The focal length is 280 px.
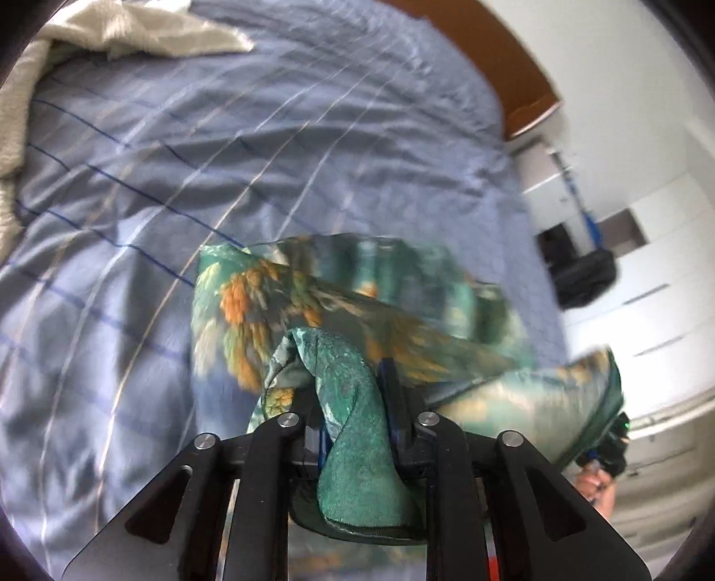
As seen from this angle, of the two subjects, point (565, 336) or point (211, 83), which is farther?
point (565, 336)

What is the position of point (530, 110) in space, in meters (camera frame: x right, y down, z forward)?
(1.095, -1.173, 1.177)

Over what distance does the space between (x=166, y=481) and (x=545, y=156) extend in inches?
82.10

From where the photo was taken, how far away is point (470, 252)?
0.45 m

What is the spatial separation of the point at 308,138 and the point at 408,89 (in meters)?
0.60

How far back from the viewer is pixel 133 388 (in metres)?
0.12

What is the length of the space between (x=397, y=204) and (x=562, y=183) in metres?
1.62

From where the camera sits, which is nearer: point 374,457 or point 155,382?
point 374,457

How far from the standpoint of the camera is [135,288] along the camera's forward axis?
0.449 feet

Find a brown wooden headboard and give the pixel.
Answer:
(500, 48)

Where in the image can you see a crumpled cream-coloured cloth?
(133, 31)

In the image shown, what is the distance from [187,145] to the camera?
7.05 inches

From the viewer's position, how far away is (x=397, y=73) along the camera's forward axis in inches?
26.02

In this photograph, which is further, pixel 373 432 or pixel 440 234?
pixel 440 234

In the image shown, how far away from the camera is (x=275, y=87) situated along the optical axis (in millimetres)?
270

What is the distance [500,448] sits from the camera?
61mm

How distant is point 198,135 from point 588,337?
8.406ft

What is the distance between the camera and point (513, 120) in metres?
1.27

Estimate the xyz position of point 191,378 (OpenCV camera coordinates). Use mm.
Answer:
(-103, 50, 145)
